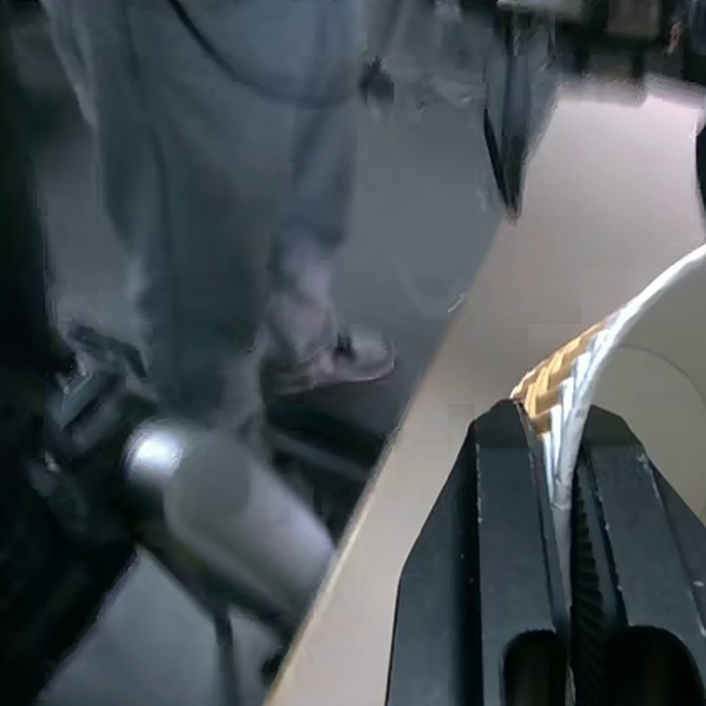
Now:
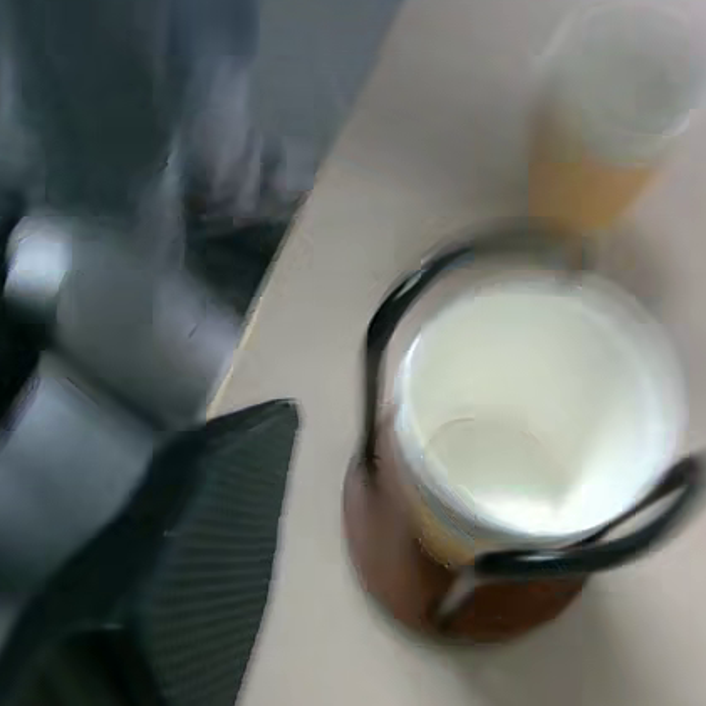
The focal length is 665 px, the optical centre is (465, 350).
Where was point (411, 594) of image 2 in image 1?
out of view
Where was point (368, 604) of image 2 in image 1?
out of view
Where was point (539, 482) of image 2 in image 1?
hidden
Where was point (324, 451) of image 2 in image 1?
hidden
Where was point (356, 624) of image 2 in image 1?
out of view
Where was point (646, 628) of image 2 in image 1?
out of view
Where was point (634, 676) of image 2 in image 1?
out of view
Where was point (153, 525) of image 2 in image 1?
on the gripper
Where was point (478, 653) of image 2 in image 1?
out of view
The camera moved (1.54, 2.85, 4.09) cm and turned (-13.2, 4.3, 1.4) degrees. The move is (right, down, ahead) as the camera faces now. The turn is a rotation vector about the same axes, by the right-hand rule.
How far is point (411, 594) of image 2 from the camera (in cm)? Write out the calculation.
In image 1: out of view, so can't triangulate
Depth by eye: about 24.3 cm
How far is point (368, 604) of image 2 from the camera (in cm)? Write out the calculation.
In image 1: out of view, so can't triangulate
Depth by eye: about 24.5 cm
